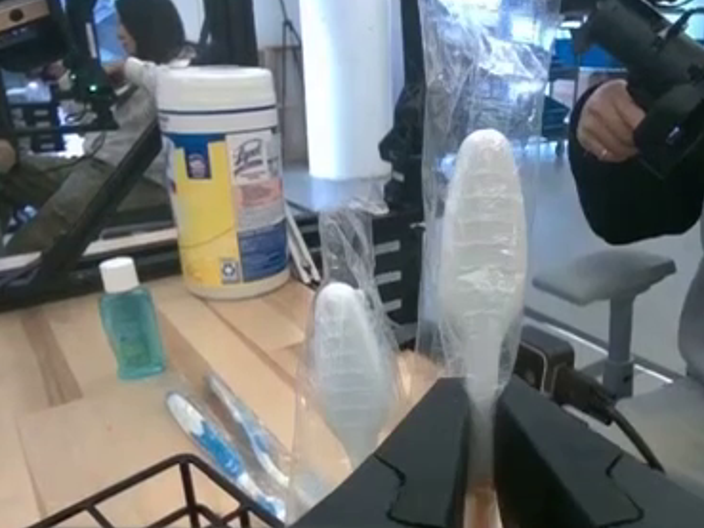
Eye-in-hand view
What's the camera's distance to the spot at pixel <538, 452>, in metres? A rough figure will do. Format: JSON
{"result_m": 0.07}
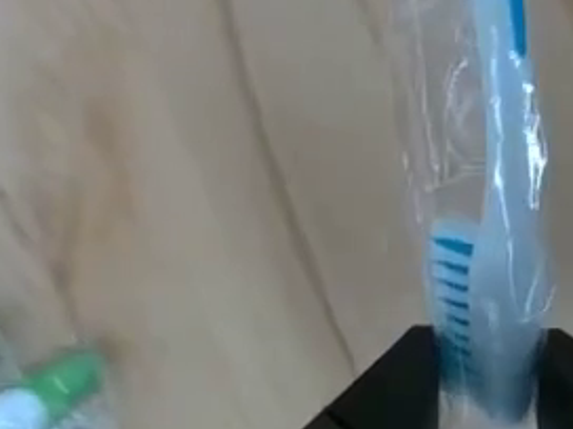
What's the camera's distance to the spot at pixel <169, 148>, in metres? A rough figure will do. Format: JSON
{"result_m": 0.12}
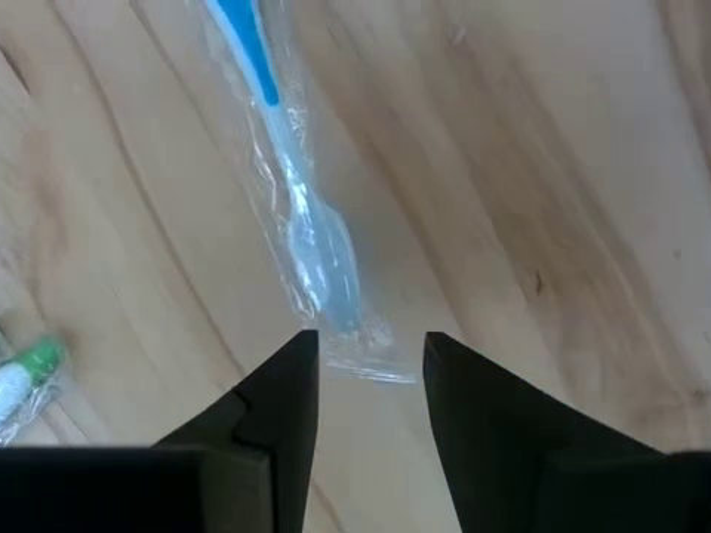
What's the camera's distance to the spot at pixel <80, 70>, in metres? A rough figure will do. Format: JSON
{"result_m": 0.11}
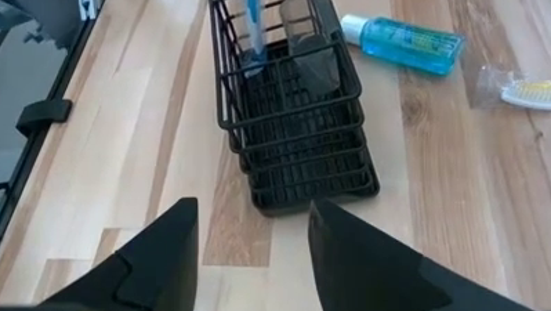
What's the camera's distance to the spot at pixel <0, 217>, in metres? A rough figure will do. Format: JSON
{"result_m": 0.36}
